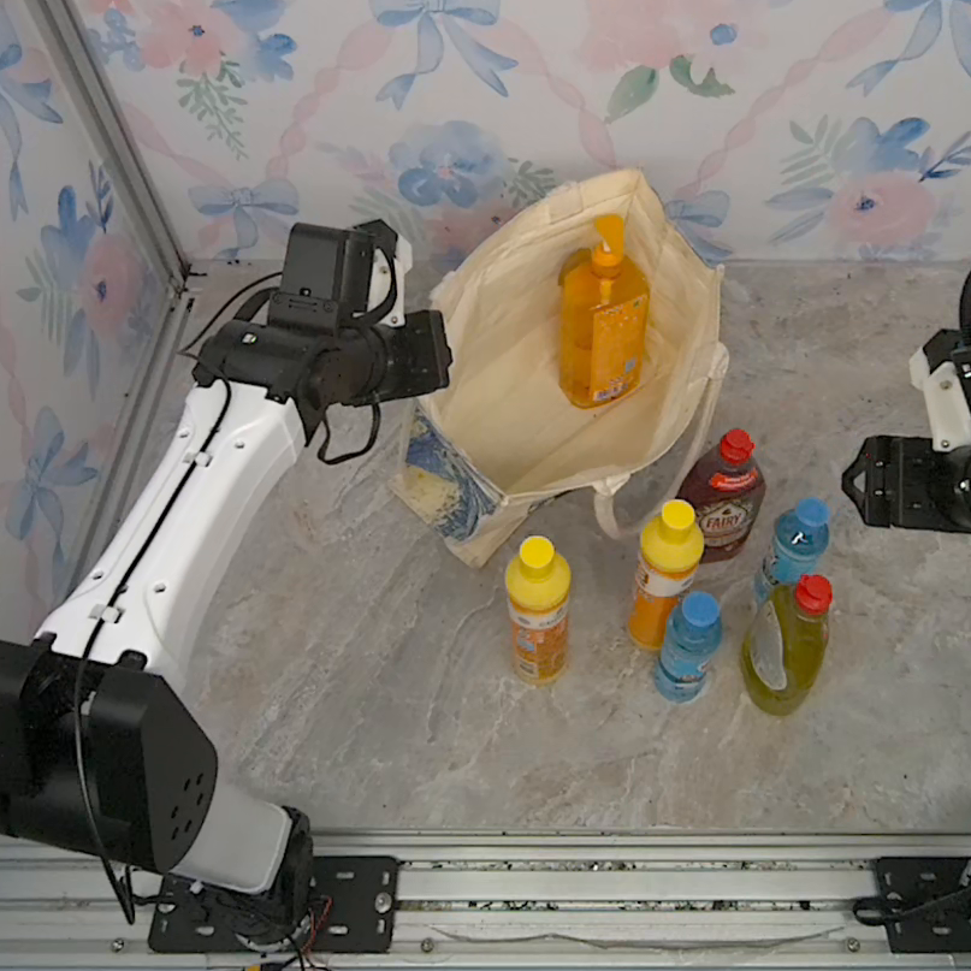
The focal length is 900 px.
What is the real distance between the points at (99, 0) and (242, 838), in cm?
84.4
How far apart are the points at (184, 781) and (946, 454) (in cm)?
52.3
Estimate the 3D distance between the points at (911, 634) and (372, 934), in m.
0.577
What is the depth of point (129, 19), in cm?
99.2
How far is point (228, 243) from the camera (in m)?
1.239
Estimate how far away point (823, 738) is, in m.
0.850
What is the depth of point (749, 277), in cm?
123.6
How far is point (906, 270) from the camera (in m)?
1.244
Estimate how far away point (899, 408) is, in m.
1.092
